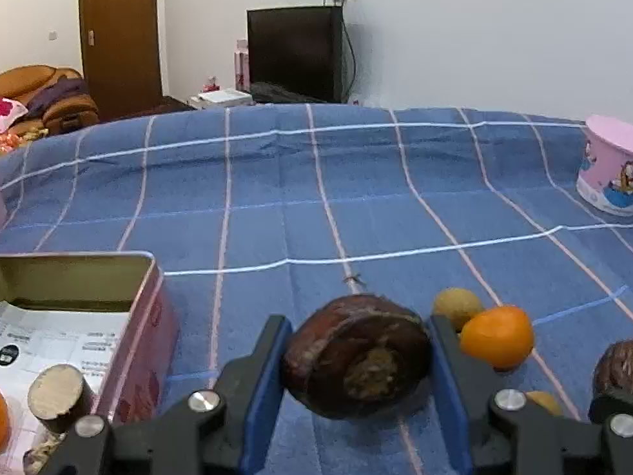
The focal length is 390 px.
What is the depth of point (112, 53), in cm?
326.6
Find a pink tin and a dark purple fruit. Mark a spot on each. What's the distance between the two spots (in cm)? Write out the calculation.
Pink tin: at (620, 160), depth ≈ 33.8 cm
Dark purple fruit: at (359, 354), depth ≈ 9.8 cm
Offset in the image plane ≈ 29.0 cm
Depth offset = 33.8 - 9.8 = 24.0 cm
Straight-line distance = √(offset in the image plane² + depth offset²) = √(29.0² + 24.0²) = 37.6 cm
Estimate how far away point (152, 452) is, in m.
0.059
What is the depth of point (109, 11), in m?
3.034
